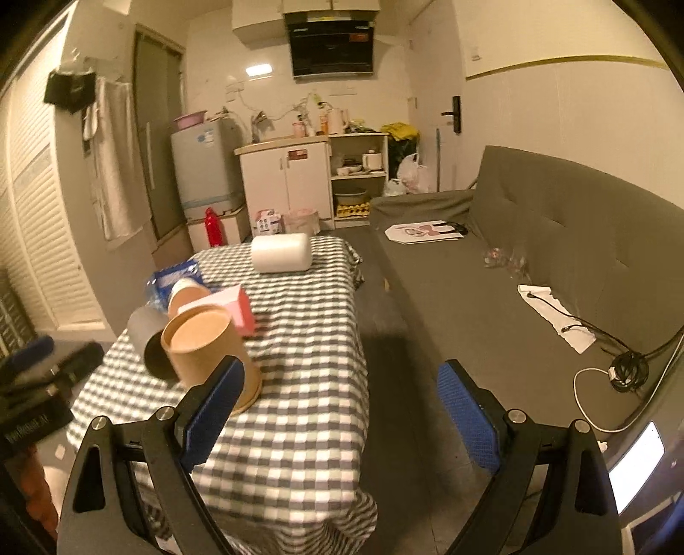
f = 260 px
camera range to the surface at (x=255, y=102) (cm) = 187
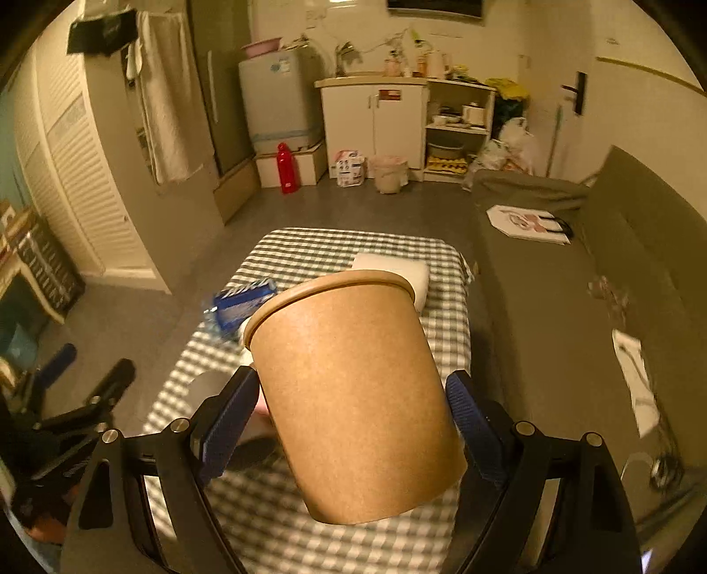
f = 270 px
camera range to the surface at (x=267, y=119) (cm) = 155
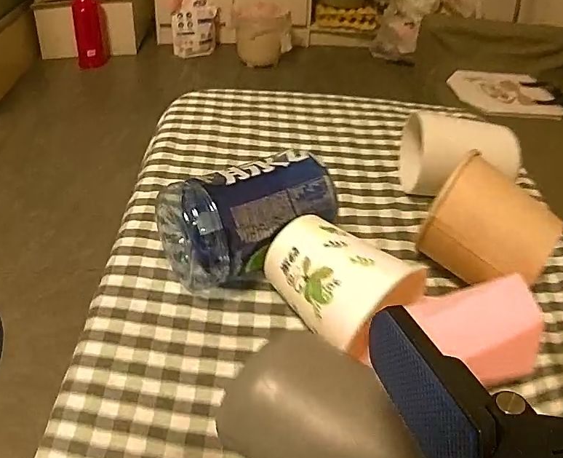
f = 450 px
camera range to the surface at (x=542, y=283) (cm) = 32
